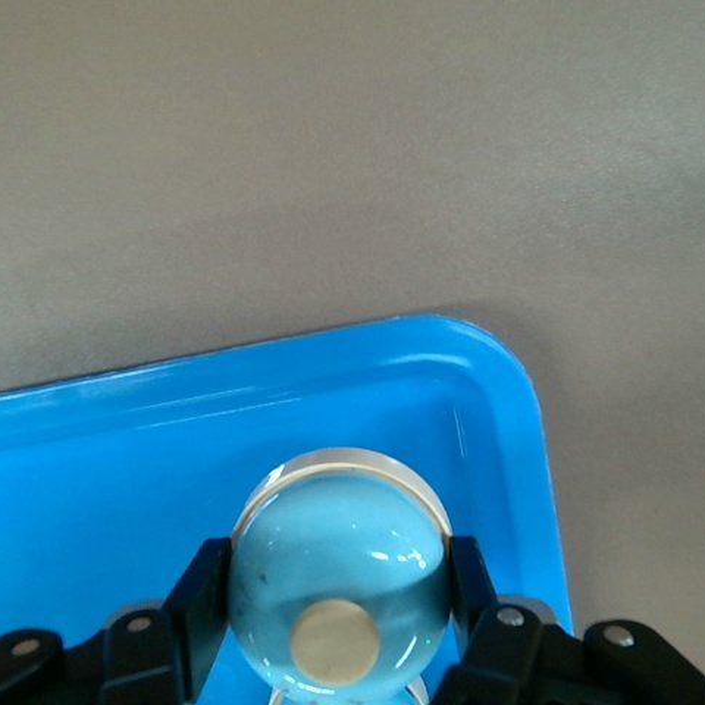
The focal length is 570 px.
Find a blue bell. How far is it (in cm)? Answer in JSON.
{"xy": [340, 580], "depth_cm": 12.9}
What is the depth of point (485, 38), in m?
0.19
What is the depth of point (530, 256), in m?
0.20
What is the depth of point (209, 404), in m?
0.20
